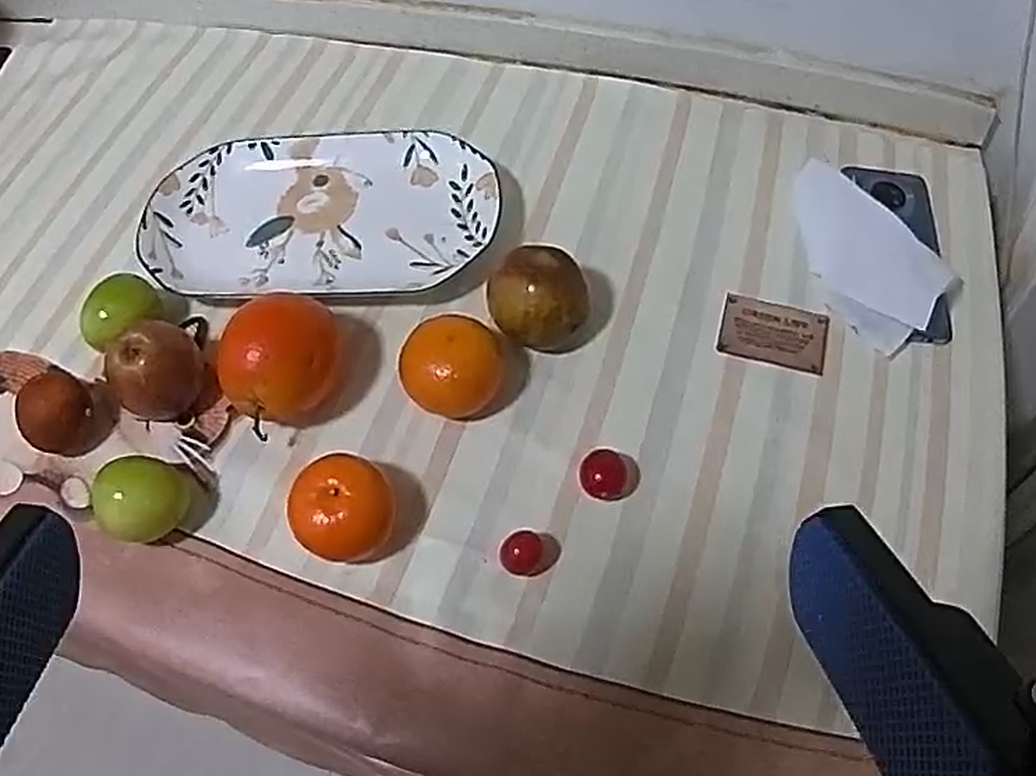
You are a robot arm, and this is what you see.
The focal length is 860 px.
<question>Which way, up or down in the image, would the white tissue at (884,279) have to slide to end up at the cherry tomato at (605,474)?</question>
<answer>Down</answer>
<question>Which direction, right or left, gets the oval floral plate at (357,209) over to the white tissue?</question>
<answer>Right</answer>
<question>Which direction on screen, down or up, brings the cherry tomato at (605,474) to the brown fruit at (536,297)?</question>
<answer>Up</answer>
<question>To get to the cherry tomato at (605,474), does the oval floral plate at (357,209) need to travel up or down in the frame?</question>
<answer>Down</answer>
<question>To reach the brown fruit at (536,297), which way would the oval floral plate at (357,209) need to slide across the image, right or left?</question>
<answer>Right</answer>
<question>To bring the cherry tomato at (605,474) to the white tissue, should the robot move it toward the left or the right side of the image?</question>
<answer>Right</answer>
